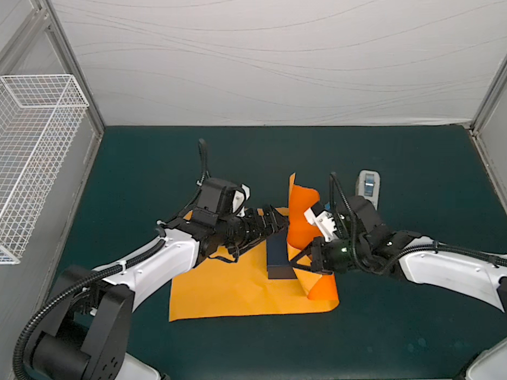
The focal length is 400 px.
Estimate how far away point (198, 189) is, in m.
0.72
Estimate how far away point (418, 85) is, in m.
1.18
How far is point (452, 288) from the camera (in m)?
0.58
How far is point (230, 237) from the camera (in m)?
0.76
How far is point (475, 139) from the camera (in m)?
1.26
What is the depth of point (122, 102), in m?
1.20
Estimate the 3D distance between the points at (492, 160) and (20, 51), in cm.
129.2
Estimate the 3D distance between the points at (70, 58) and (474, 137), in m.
1.21
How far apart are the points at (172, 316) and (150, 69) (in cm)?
64.8
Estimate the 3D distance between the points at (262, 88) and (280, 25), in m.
0.20
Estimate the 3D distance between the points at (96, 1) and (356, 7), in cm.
63.1
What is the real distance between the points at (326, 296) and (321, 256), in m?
0.13
